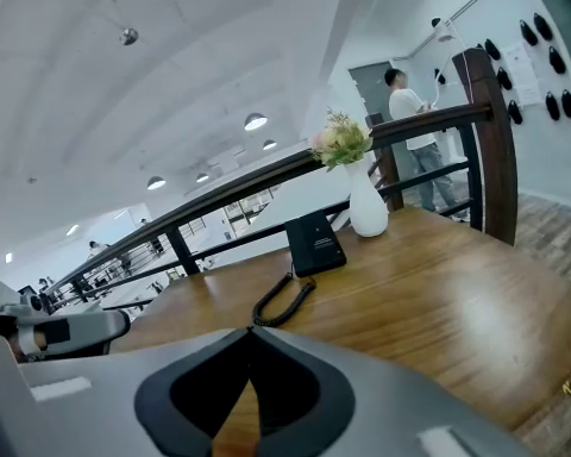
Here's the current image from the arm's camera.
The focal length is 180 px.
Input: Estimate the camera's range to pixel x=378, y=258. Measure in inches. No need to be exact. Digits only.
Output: 18
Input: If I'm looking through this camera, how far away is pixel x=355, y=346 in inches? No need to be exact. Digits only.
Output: 10
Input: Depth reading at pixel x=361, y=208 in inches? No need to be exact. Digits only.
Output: 22
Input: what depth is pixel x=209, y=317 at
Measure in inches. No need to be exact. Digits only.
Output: 17
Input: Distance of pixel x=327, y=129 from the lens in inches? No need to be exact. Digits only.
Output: 18
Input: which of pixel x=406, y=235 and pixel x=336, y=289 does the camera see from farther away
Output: pixel x=406, y=235
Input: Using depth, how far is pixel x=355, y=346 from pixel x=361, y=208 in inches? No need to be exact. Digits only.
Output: 16
